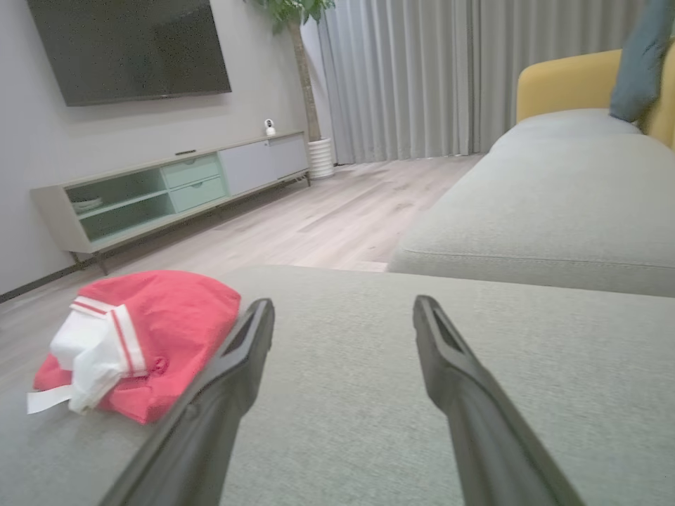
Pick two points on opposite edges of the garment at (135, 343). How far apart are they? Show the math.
Physical size ~ 14.0 cm
Endpoints: (101, 408), (175, 271)
Size in pixels = sqrt((175 - 101)**2 + (408 - 271)**2) = 156 px
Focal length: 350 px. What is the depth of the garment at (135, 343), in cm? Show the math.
Depth = focal length * physical size / size in pixels = 350 * 14.0 / 156 = 31.4 cm
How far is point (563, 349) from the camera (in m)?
0.25
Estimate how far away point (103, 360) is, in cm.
28.1
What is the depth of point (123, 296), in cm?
35.7
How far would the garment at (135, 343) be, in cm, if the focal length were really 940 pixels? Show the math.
Depth = focal length * physical size / size in pixels = 940 * 14.0 / 156 = 84.4 cm
